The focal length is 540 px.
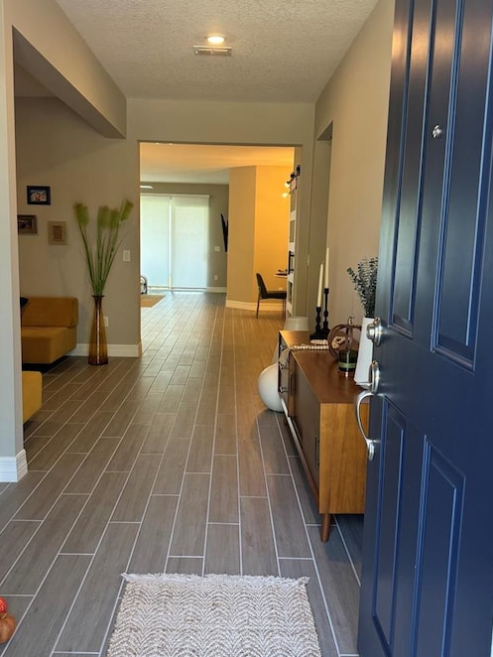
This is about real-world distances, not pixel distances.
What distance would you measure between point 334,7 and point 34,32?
1814 mm

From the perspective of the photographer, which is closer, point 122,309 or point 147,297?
point 122,309

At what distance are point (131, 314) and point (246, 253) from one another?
4859 millimetres

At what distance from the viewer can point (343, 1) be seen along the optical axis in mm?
3256

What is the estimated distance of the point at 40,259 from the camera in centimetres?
601

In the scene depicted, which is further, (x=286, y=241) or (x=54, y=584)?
(x=286, y=241)

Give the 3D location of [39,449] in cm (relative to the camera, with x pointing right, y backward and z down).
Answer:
(-133, -341, 77)

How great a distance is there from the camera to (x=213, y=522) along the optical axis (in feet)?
8.38

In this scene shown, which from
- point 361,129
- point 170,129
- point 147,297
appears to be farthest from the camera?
point 147,297

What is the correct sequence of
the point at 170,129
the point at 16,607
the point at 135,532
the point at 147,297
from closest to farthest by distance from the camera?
the point at 16,607 → the point at 135,532 → the point at 170,129 → the point at 147,297

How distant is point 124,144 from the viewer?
5.84 meters

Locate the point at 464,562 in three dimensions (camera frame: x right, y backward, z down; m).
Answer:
(0.37, -0.93, 0.40)

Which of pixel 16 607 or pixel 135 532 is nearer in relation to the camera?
pixel 16 607

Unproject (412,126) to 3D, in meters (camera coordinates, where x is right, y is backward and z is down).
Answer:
(0.39, -1.28, -0.48)

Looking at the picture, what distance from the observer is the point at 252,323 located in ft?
29.8

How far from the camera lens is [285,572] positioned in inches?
85.6

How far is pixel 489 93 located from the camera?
0.87 m

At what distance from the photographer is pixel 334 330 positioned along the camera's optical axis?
2979mm

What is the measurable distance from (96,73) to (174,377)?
2.82 metres

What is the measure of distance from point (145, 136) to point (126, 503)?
431 centimetres

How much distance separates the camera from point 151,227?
46.4 ft

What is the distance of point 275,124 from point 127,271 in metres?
2.28

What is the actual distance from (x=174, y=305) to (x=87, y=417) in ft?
24.3
